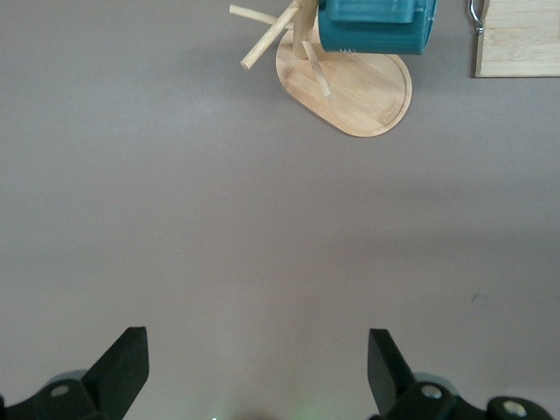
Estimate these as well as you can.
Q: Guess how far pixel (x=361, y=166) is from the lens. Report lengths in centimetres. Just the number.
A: 60
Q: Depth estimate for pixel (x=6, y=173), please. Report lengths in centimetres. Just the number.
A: 63
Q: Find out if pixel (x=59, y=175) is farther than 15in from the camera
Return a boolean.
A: True
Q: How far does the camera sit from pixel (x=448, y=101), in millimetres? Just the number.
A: 577
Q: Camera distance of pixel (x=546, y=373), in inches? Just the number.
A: 26
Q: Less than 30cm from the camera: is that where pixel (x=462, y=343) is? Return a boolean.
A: False
